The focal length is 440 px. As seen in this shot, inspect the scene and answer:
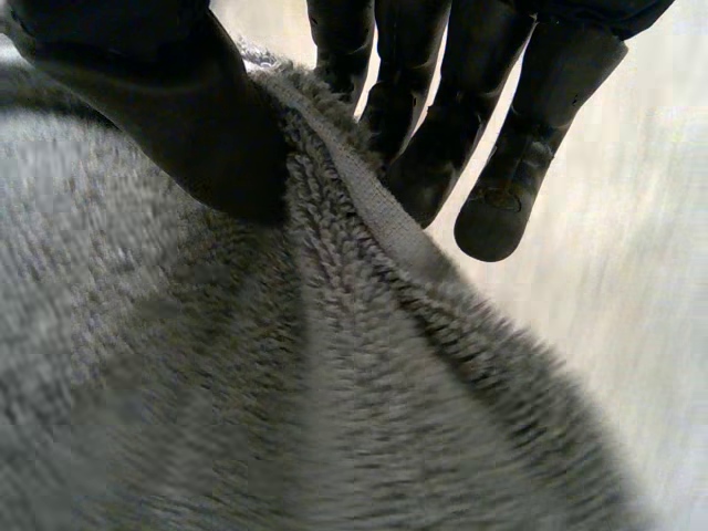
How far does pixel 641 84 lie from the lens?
1.706ft

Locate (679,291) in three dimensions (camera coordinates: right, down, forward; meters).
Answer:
(0.350, 0.031, 0.458)

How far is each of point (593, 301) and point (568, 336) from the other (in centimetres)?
4.9

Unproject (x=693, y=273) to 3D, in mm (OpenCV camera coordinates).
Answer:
(363, 13, 457)

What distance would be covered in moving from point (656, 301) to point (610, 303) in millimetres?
44

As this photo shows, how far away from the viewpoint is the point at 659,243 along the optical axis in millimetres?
477

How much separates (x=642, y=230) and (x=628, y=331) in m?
0.12

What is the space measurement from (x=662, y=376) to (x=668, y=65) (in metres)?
0.36

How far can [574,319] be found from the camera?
0.49 metres

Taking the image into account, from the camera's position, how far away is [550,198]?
53.9cm

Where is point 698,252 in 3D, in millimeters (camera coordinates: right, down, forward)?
(371, -10, 460)

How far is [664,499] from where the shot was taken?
420 millimetres

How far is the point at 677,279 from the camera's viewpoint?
0.46 metres

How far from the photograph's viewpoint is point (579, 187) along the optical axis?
0.53 m

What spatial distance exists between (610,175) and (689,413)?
269 mm

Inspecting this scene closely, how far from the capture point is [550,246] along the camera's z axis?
1.720 ft

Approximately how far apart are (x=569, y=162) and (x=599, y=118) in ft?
0.21

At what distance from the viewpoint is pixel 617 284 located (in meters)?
0.48
